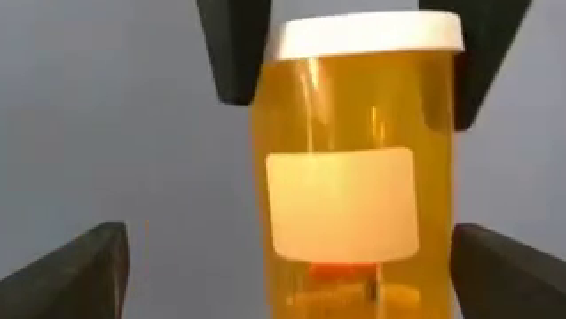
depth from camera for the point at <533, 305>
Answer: 8.4 cm
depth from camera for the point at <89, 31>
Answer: 25.8 cm
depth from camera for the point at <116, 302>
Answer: 9.7 cm
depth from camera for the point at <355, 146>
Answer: 10.1 cm
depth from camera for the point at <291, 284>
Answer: 11.0 cm
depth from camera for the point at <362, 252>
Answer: 10.3 cm
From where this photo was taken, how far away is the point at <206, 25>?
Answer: 10.6 cm
